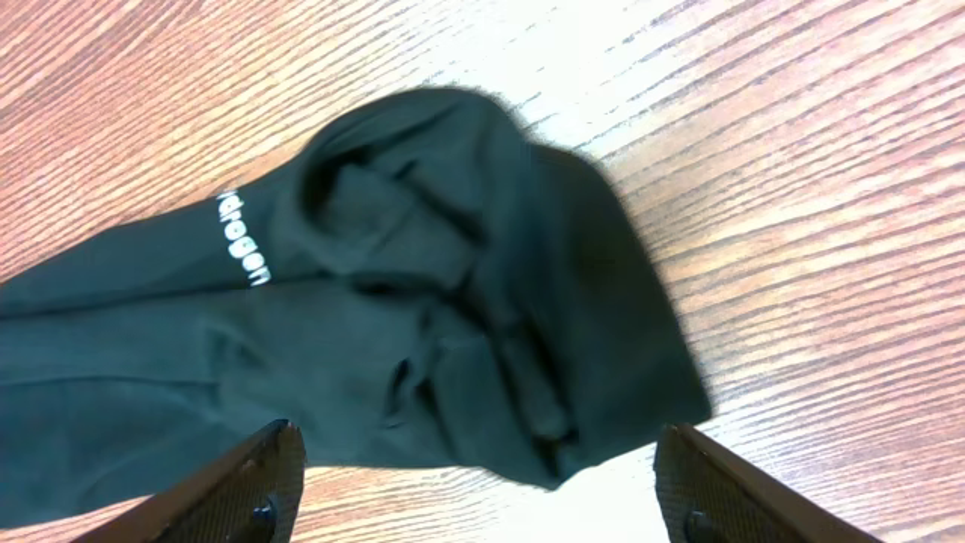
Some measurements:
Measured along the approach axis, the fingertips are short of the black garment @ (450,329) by 13.0 centimetres.
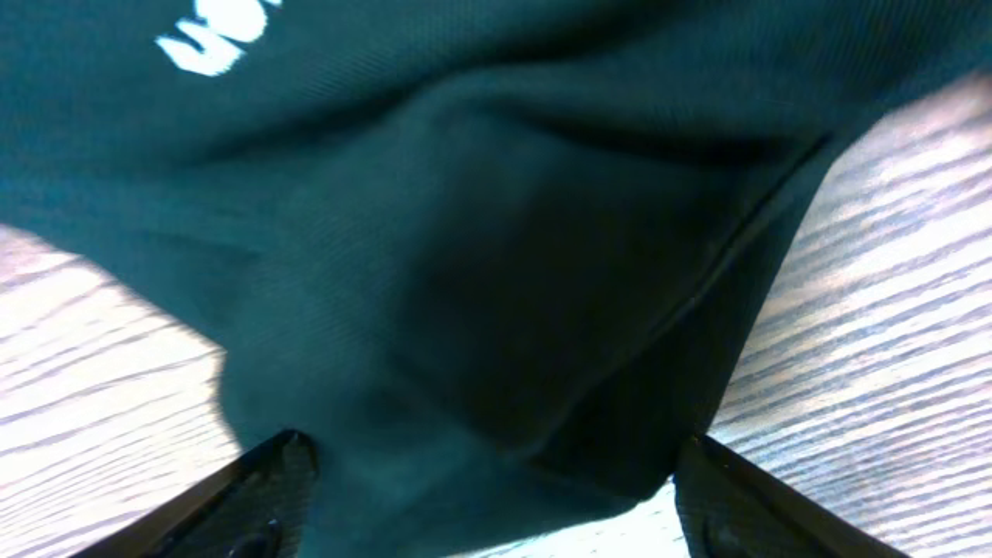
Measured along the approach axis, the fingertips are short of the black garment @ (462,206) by 1.6 centimetres.
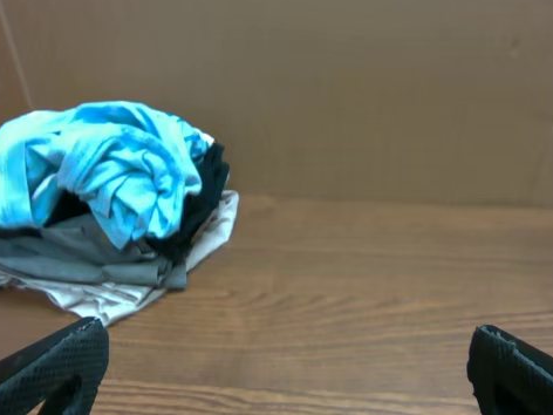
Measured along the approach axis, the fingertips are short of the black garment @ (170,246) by 26.4 centimetres.
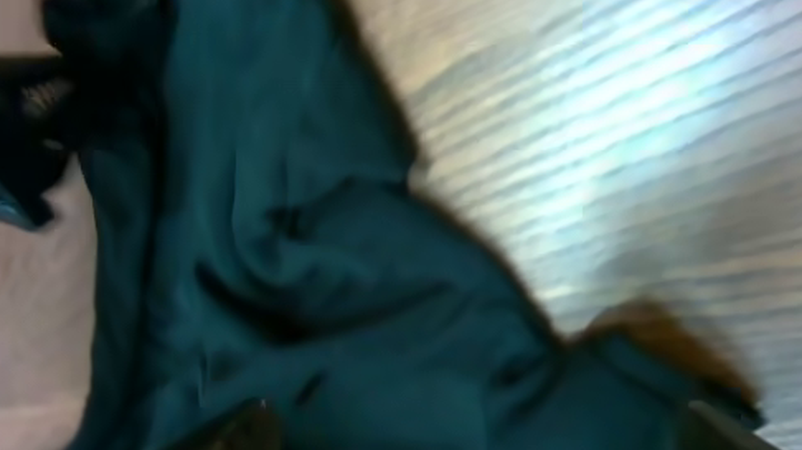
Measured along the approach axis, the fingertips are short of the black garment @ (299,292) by 18.0 centimetres.
